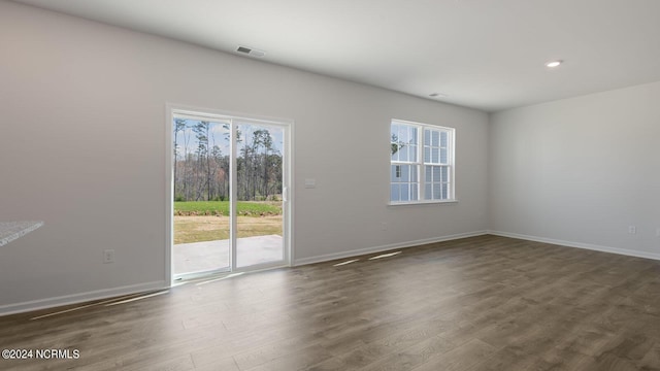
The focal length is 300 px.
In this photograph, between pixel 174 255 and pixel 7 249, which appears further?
pixel 174 255

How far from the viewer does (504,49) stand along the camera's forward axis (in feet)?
12.1

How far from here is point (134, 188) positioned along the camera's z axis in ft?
10.8

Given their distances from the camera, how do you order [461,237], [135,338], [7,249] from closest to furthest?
[135,338] → [7,249] → [461,237]

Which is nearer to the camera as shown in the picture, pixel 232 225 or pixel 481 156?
pixel 232 225

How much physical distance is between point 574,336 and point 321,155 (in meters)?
3.43

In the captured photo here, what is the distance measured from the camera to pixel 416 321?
104 inches

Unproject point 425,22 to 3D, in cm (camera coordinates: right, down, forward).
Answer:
(95, -164, 304)

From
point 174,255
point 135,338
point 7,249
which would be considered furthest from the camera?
point 174,255

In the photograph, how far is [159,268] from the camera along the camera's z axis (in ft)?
11.2

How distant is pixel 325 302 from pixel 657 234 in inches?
219

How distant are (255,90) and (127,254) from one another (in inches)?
96.3

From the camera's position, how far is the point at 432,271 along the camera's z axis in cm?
407

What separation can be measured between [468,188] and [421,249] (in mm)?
2250

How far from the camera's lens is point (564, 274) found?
156 inches

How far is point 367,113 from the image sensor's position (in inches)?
202

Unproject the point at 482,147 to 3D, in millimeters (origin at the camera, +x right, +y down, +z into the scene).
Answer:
(3486, -863, 6973)

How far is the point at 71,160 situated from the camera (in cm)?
300

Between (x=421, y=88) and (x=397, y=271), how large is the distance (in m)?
3.15

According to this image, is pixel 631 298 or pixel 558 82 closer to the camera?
pixel 631 298

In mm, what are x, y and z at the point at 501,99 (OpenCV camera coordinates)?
(3342, -1676, 5922)

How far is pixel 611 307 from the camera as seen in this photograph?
2.92m

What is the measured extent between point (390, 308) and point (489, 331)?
84 cm
